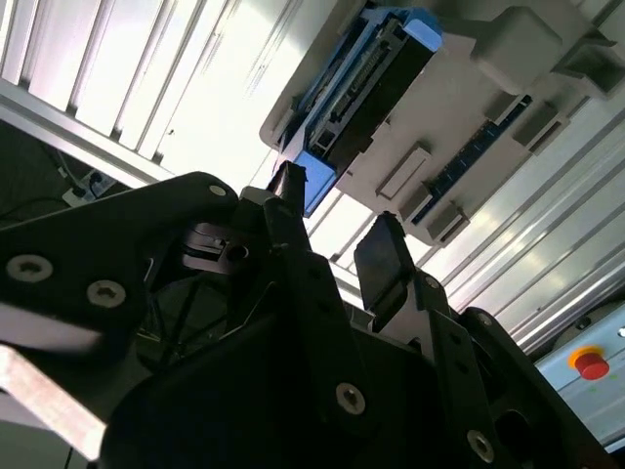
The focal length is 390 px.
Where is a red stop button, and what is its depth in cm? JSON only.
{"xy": [591, 365], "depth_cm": 40.9}
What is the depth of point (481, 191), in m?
0.363
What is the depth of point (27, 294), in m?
0.058
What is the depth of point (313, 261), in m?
0.091
